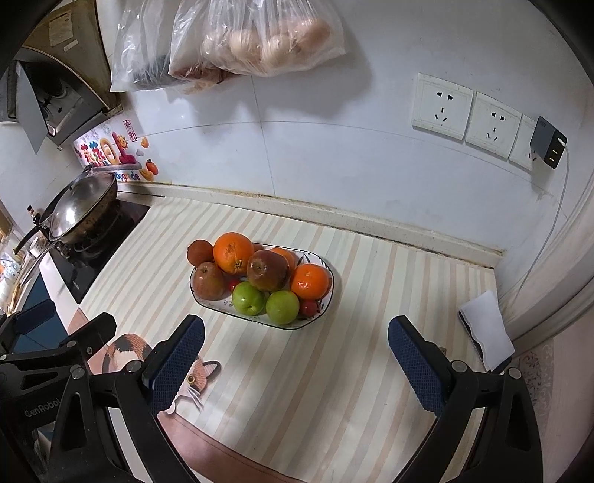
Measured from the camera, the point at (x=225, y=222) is 54.5 centimeters away.
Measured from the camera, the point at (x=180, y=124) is 42.7 centimeters away.
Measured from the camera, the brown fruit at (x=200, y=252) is 39.9 centimeters away.
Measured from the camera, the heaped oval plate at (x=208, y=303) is 38.4 centimeters away.
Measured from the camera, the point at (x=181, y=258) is 48.8 centimeters away.
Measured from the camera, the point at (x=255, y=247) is 44.9 centimeters away.
